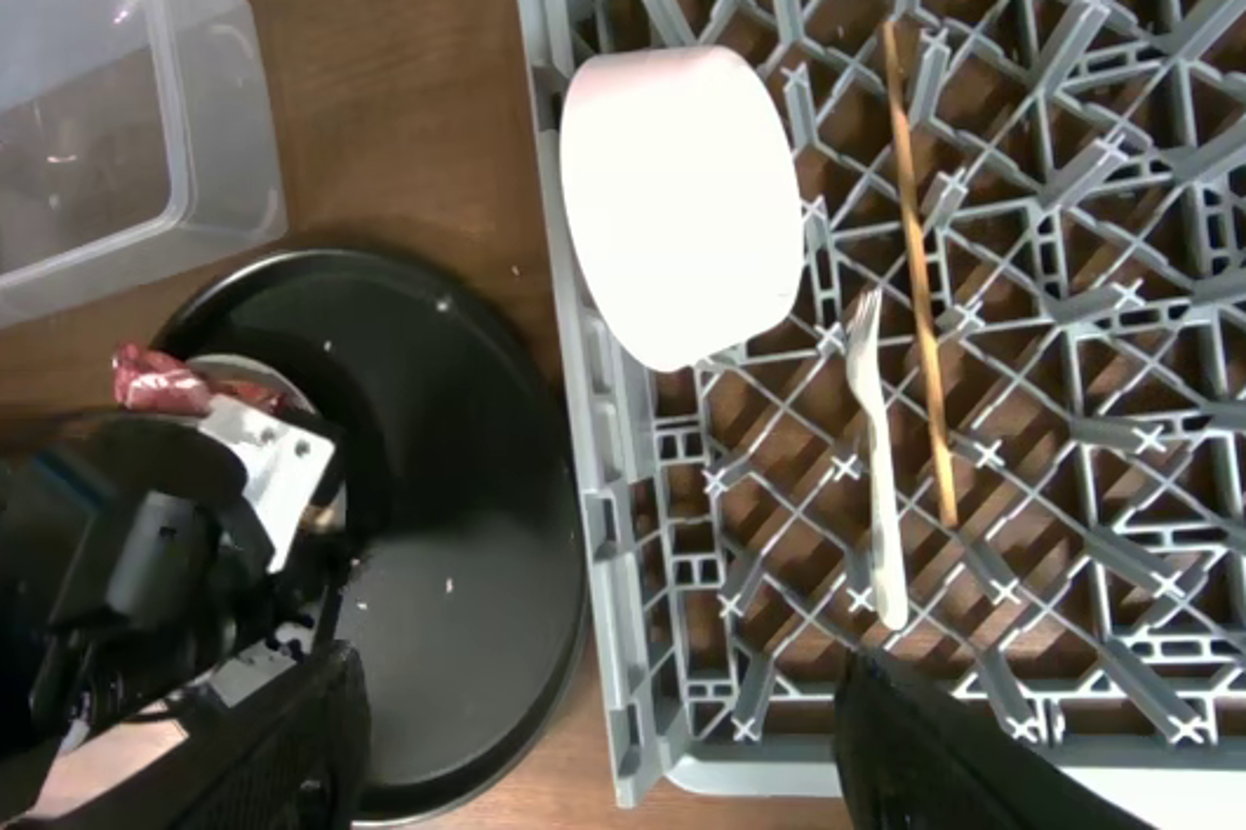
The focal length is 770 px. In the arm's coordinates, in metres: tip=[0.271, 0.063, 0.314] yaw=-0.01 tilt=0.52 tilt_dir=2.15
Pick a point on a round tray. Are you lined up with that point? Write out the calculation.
Round tray: at (407, 363)
Spot straight below the gripper: (790, 469)
Offset right in the picture ≈ -0.230 m
Offset up in the picture ≈ 0.058 m
Picture right, in the arm's axes = (cos(yaw), sin(yaw)) = (cos(-0.01), sin(-0.01)) = (1.000, -0.010)
Picture up, in the arm's axes = (-sin(yaw), cos(yaw)) = (0.010, 1.000)
Move = offset right · picture right + offset up · picture up = -0.230 · (1.000, -0.010) + 0.058 · (0.010, 1.000) = (-0.229, 0.060) m
New position = tip + move = (0.271, 0.063) + (-0.229, 0.060) = (0.042, 0.123) m
Length of the move = √((-0.229)² + 0.060²) = 0.237 m
Lined up (within 0.02 m)? 0.237 ≥ 0.02, so no
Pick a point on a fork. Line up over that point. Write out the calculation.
Fork: at (861, 363)
Spot straight below the gripper: (790, 469)
Offset right in the picture ≈ 0.034 m
Offset up in the picture ≈ 0.053 m
Picture right, in the arm's axes = (cos(yaw), sin(yaw)) = (cos(-0.01), sin(-0.01)) = (1.000, -0.010)
Picture up, in the arm's axes = (-sin(yaw), cos(yaw)) = (0.010, 1.000)
Move = offset right · picture right + offset up · picture up = 0.034 · (1.000, -0.010) + 0.053 · (0.010, 1.000) = (0.035, 0.053) m
New position = tip + move = (0.271, 0.063) + (0.035, 0.053) = (0.306, 0.116) m
Length of the move = √(0.035² + 0.053²) = 0.064 m
Lined up already (within 0.02 m)? 0.064 ≥ 0.02, so no
